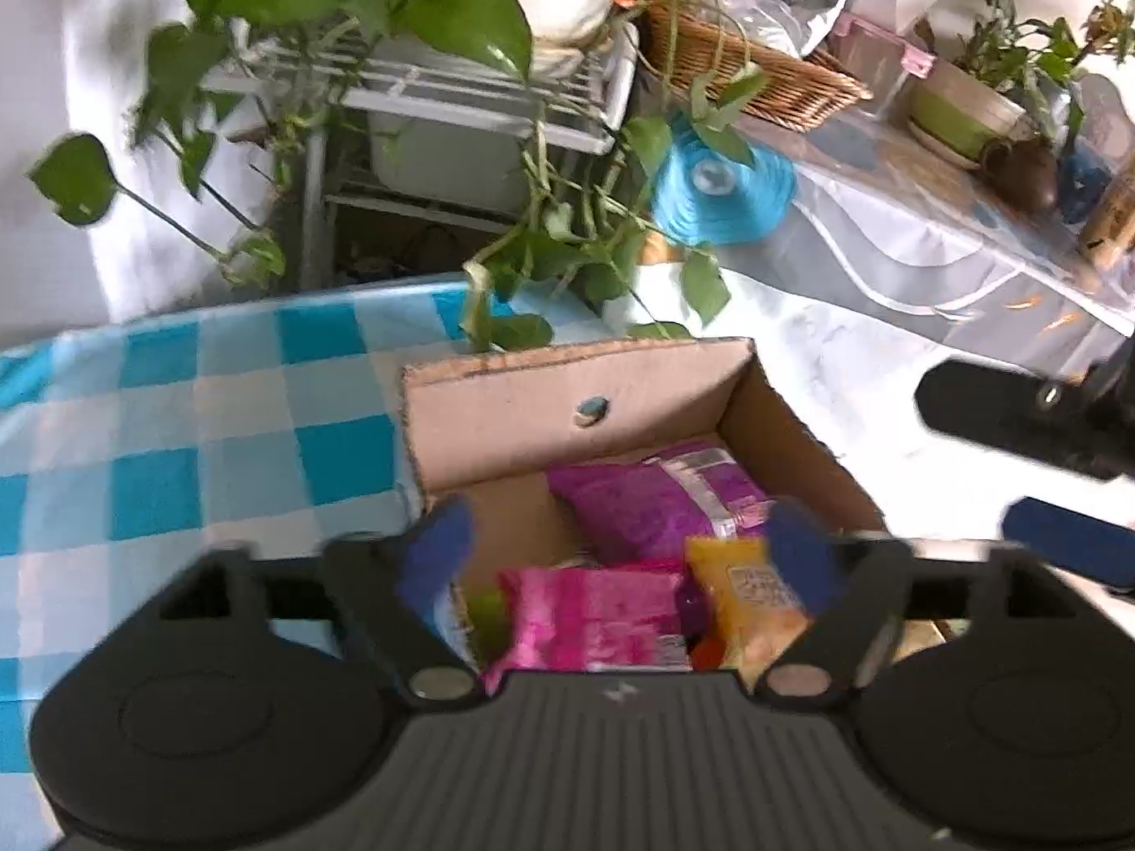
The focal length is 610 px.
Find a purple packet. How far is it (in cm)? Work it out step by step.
Location: (651, 498)
Opposite edges: (576, 522), (763, 489)
Apparent size = √((763 − 576)² + (522 − 489)²) = 190 px
Physical size ≈ 8.6 cm
Depth = focal length × physical size ÷ apparent size = 610 × 8.6 ÷ 190 = 27.6 cm
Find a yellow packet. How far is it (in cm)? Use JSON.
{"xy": [750, 596], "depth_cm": 18.8}
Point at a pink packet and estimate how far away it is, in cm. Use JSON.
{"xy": [594, 615], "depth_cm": 18.8}
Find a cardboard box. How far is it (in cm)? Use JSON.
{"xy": [563, 402], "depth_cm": 27.7}
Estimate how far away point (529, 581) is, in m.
0.196
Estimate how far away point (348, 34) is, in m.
0.258
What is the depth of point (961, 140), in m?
0.591
